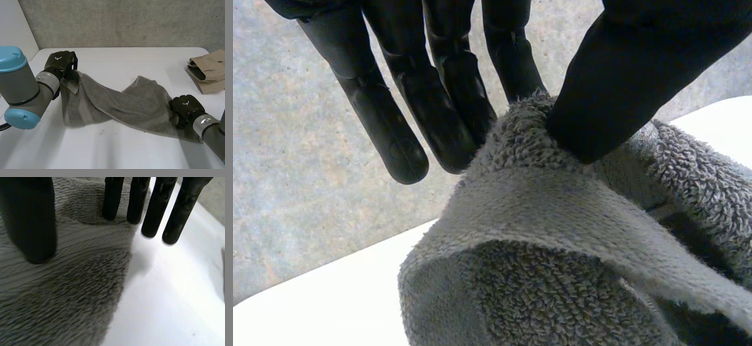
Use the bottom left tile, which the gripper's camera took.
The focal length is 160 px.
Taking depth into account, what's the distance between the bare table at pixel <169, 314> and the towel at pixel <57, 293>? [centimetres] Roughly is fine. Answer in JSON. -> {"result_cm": 11}
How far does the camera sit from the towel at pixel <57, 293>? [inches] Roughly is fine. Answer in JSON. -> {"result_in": 5}
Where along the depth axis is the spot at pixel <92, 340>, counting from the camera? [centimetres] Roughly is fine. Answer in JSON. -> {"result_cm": 11}
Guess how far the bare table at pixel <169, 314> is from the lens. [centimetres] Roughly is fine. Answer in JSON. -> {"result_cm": 16}
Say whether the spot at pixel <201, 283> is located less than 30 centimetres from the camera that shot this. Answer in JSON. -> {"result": true}
